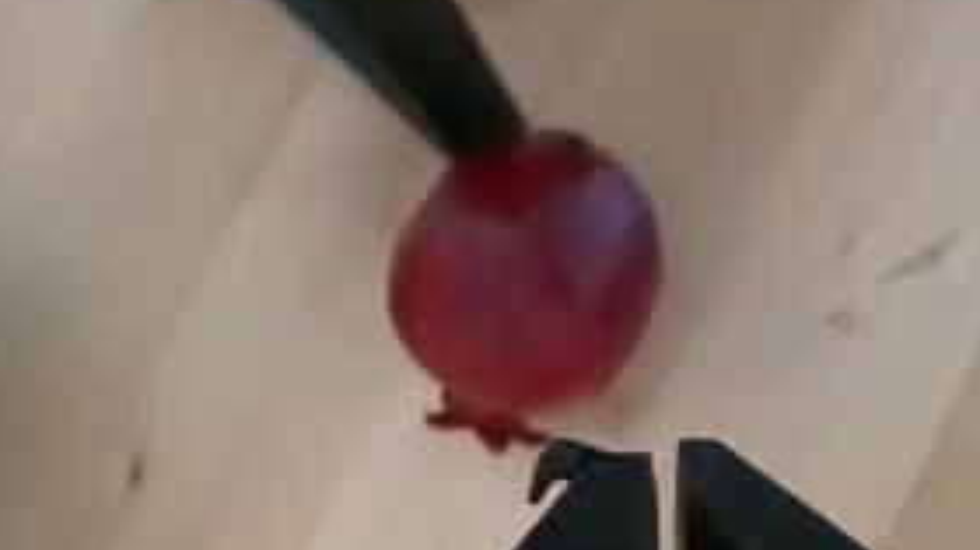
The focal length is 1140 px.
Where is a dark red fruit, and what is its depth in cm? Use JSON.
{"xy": [526, 257], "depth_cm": 17.7}
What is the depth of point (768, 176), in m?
0.21
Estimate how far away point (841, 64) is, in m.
0.22
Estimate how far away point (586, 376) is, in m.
0.18
